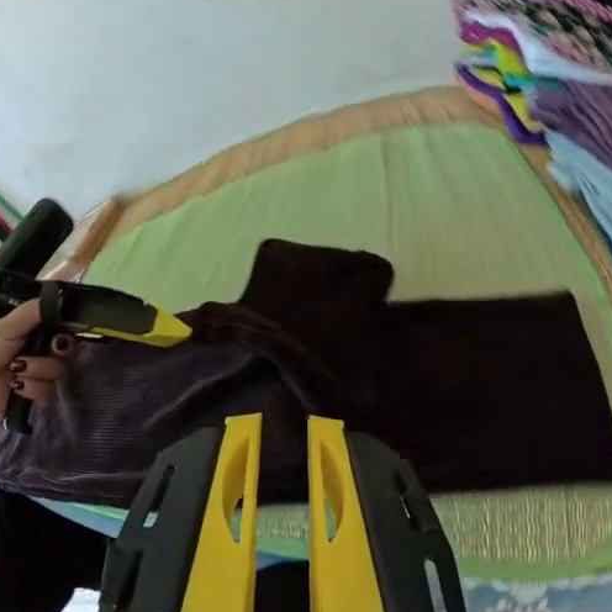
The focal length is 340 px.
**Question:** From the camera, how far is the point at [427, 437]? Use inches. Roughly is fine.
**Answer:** 10 inches.

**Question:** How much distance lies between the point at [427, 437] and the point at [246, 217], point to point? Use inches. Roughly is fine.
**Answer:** 23 inches.

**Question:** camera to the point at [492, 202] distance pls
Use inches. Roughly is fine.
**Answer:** 18 inches.

